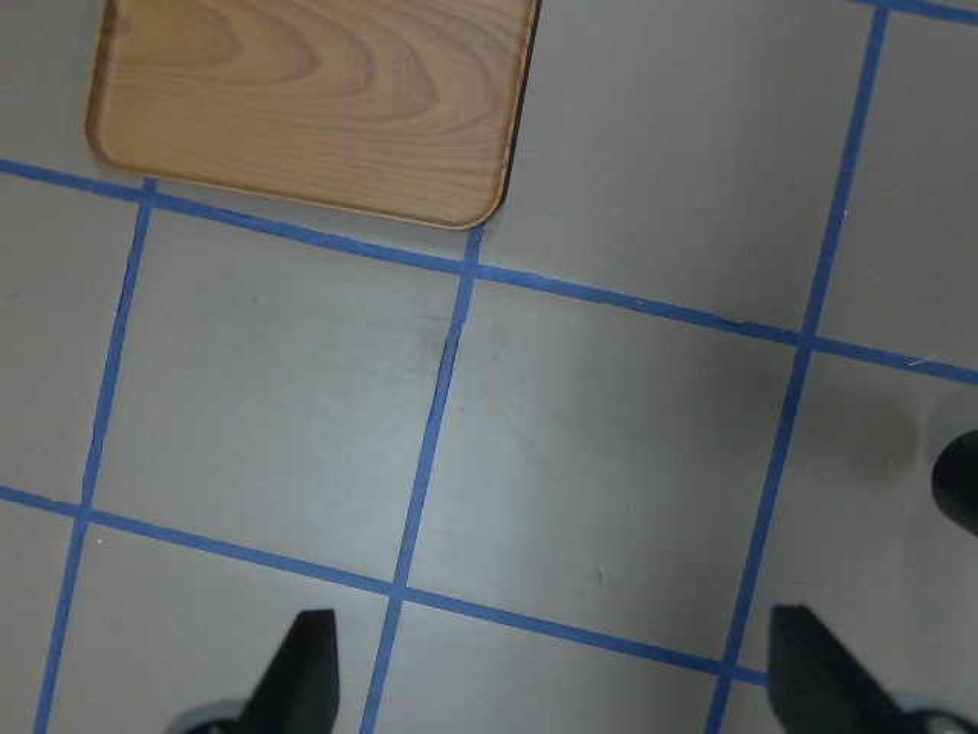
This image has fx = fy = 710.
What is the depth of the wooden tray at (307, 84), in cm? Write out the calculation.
True size ≈ 31.2 cm
Edge pixels: (97, 46), (516, 118)
Size in the image = √((516 − 97)² + (118 − 46)²) = 425 px
Depth = focal length × true size ÷ size in the image = 710 × 31.2 ÷ 425 = 52.1 cm
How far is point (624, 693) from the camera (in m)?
0.507
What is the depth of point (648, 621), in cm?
50.5
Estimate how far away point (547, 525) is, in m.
0.507
